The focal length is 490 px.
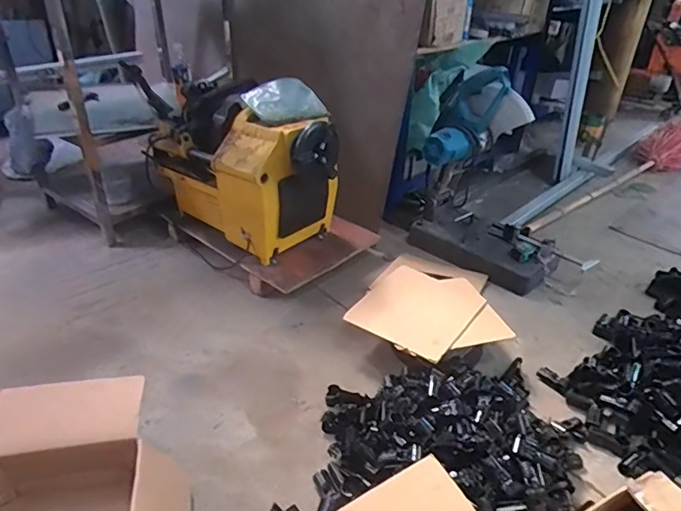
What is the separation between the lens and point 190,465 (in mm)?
974

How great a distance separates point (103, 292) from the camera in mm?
1449

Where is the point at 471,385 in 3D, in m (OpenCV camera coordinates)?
(0.291, 0.289, 1.089)

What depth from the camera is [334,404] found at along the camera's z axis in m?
1.088

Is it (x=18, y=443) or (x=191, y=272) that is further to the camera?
(x=191, y=272)

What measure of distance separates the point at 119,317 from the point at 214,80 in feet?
2.587

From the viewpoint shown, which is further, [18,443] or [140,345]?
[140,345]

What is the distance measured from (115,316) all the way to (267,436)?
23.96 inches

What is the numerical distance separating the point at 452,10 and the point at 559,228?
0.849m

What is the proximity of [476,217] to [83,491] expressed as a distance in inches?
53.76

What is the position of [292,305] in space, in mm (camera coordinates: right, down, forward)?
(-138, 144, 1416)

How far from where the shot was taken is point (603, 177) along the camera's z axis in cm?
213.7

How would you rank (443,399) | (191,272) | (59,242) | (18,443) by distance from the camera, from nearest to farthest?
(18,443) → (443,399) → (191,272) → (59,242)

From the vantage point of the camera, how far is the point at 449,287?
131.8cm

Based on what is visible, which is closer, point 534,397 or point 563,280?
point 534,397

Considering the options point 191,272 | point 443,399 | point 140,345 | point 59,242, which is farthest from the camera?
point 59,242

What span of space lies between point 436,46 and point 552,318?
94.9 cm

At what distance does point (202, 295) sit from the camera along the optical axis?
1.433 meters

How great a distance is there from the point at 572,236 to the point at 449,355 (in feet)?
2.824

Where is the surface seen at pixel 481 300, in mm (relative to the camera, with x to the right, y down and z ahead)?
(365, 118, 1274)

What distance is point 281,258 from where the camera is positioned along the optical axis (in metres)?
1.477

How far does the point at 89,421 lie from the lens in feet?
2.869

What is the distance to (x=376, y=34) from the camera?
1.580 m
